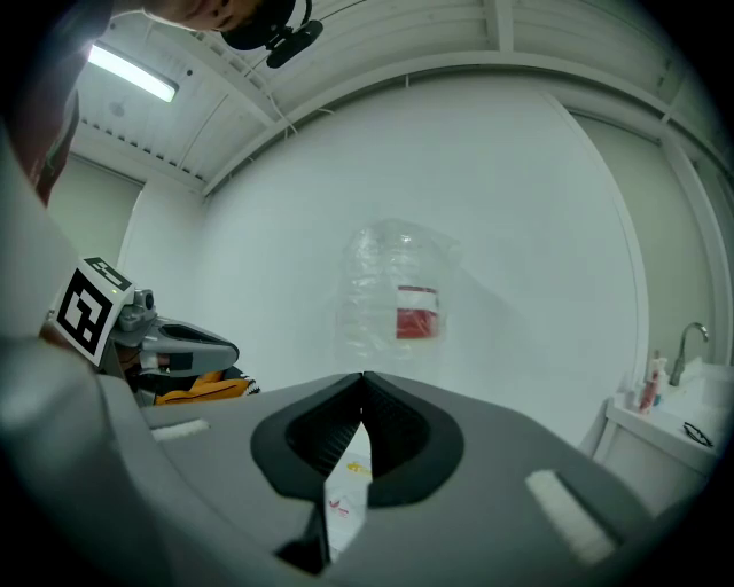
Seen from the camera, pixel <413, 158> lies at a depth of 710 mm.
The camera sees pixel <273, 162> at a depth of 1329 mm.
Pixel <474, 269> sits 540 mm from the camera.
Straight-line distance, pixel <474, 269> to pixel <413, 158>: 603 mm.
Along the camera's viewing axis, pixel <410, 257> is 364 mm out.
